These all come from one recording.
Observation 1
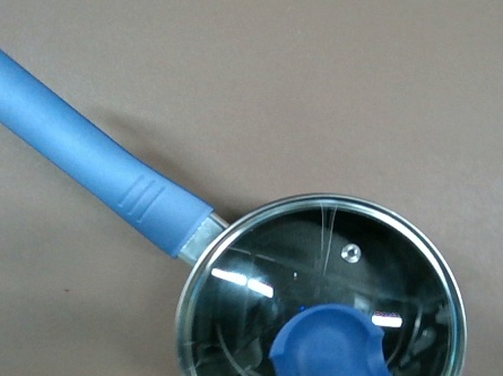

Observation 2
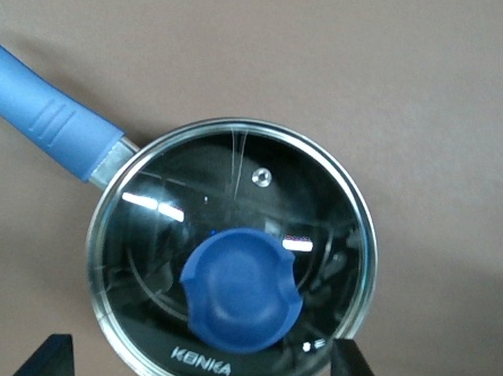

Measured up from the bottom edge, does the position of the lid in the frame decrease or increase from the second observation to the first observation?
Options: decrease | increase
decrease
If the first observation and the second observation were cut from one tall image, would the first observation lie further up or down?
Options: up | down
up
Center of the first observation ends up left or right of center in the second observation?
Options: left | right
left
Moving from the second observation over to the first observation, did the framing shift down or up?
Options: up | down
up
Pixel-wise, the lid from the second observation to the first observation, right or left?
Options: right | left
right
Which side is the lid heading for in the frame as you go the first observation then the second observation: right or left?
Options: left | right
left
